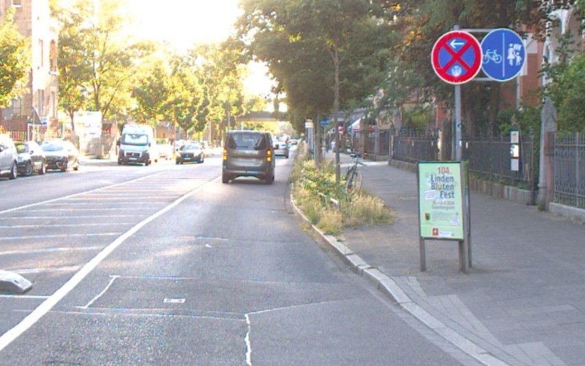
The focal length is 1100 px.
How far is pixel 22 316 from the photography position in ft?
33.9

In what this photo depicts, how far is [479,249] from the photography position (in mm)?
15778

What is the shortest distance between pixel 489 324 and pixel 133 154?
63404mm

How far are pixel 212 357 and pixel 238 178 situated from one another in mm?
31642

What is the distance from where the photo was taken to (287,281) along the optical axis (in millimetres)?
13539

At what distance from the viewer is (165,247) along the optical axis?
1712 cm

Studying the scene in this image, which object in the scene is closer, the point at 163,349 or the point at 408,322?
the point at 163,349

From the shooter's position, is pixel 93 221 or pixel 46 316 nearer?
pixel 46 316

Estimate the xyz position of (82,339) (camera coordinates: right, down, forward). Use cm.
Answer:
(-175, 123, 912)

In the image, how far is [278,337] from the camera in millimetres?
9671

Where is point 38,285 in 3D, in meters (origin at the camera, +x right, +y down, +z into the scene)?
(-2.90, 1.11, 12.48)

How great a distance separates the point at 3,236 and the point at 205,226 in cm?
495

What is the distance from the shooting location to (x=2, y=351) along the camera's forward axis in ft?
27.7

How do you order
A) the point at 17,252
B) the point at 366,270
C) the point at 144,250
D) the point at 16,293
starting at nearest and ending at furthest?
the point at 16,293 < the point at 366,270 < the point at 17,252 < the point at 144,250

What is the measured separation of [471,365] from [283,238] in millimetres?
11118

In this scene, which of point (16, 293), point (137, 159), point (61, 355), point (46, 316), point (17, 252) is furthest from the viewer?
point (137, 159)

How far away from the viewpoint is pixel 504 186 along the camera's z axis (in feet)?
85.9

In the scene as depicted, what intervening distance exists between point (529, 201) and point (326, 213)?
4.92m

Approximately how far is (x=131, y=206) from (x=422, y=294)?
15.9m

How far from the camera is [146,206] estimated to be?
27.3 meters

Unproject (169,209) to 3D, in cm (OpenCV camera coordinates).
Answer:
(-293, 61, 2609)

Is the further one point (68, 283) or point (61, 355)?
point (68, 283)

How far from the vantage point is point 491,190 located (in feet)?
90.7
